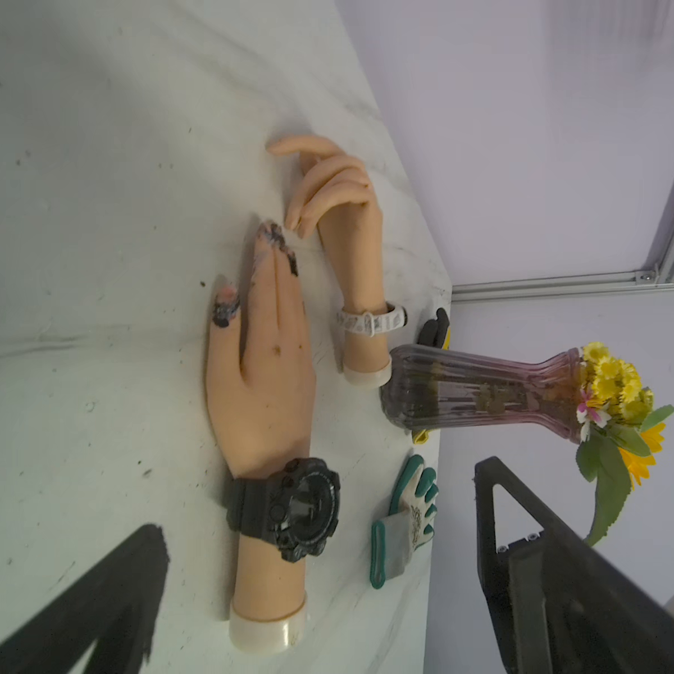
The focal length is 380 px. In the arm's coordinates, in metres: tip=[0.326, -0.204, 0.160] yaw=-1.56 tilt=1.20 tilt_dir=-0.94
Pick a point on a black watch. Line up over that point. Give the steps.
Black watch: pixel (285, 509)
Spot straight below the gripper: (43, 478)
Offset right in the picture ≈ 0.093 m
Offset up in the picture ≈ -0.031 m
Picture right, in the arm's axes = (cos(yaw), sin(yaw)) = (cos(-1.56), sin(-1.56)) = (0.011, -1.000)
Picture up, in the arm's axes = (-sin(yaw), cos(yaw)) = (1.000, 0.011)
Move = offset right · picture right + offset up · picture up = 0.093 · (0.011, -1.000) + (-0.031) · (1.000, 0.011) = (-0.030, -0.093) m
New position = tip + move = (0.326, -0.204) + (-0.030, -0.093) = (0.296, -0.297) m
Distance to move = √((-0.030)² + (-0.093)²) = 0.098 m
Lined up already (within 0.02 m)? 0.098 ≥ 0.02, so no
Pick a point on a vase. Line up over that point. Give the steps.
Vase: pixel (446, 389)
Spot straight below the gripper: (43, 478)
Offset right in the picture ≈ 0.375 m
Offset up in the picture ≈ 0.021 m
Picture right, in the arm's axes = (cos(yaw), sin(yaw)) = (cos(-1.56), sin(-1.56)) = (0.011, -1.000)
Picture up, in the arm's axes = (-sin(yaw), cos(yaw)) = (1.000, 0.011)
Move = offset right · picture right + offset up · picture up = 0.375 · (0.011, -1.000) + 0.021 · (1.000, 0.011) = (0.025, -0.375) m
New position = tip + move = (0.326, -0.204) + (0.025, -0.375) = (0.351, -0.579) m
Distance to move = √(0.025² + (-0.375)²) = 0.376 m
Lined up already (within 0.02 m)? 0.376 ≥ 0.02, so no
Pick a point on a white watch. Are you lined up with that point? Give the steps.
White watch: pixel (360, 324)
Spot straight below the gripper: (43, 478)
Offset right in the picture ≈ 0.208 m
Offset up in the picture ≈ 0.080 m
Picture right, in the arm's axes = (cos(yaw), sin(yaw)) = (cos(-1.56), sin(-1.56)) = (0.011, -1.000)
Picture up, in the arm's axes = (-sin(yaw), cos(yaw)) = (1.000, 0.011)
Move = offset right · picture right + offset up · picture up = 0.208 · (0.011, -1.000) + 0.080 · (1.000, 0.011) = (0.082, -0.207) m
New position = tip + move = (0.326, -0.204) + (0.082, -0.207) = (0.408, -0.411) m
Distance to move = √(0.082² + (-0.207)²) = 0.223 m
Lined up (within 0.02 m)? 0.223 ≥ 0.02, so no
